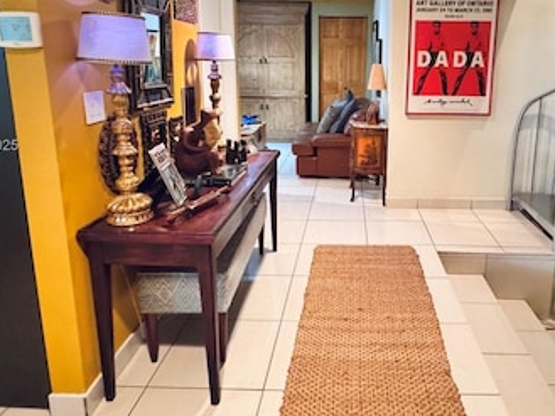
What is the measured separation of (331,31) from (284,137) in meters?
1.96

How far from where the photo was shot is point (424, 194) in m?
3.78

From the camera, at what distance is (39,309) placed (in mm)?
1848

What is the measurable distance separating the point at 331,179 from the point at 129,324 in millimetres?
3109

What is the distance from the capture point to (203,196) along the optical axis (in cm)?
201

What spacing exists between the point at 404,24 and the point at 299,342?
2.79m

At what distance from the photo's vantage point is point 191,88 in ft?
9.27

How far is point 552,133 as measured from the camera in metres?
3.32

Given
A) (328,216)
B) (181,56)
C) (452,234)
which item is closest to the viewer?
(181,56)

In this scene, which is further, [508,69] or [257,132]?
[257,132]

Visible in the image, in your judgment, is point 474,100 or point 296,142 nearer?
point 474,100

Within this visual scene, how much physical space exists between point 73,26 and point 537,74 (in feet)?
11.7

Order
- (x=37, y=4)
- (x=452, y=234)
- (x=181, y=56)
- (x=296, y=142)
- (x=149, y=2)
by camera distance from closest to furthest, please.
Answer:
(x=37, y=4) → (x=149, y=2) → (x=181, y=56) → (x=452, y=234) → (x=296, y=142)

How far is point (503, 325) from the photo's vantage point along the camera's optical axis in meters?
2.30

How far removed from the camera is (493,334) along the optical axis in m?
2.25

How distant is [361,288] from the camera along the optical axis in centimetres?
257

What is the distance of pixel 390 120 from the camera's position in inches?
145

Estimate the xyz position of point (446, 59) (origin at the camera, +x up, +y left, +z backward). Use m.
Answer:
(1.36, -1.55, -3.34)

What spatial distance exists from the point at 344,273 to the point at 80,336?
4.98ft

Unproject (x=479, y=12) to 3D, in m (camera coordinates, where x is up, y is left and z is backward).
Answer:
(1.74, -1.81, -3.14)

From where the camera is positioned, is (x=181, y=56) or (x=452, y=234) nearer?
(x=181, y=56)

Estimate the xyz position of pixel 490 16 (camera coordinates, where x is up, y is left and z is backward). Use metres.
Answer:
(1.71, -1.89, -3.13)

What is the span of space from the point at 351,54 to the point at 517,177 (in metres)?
3.72
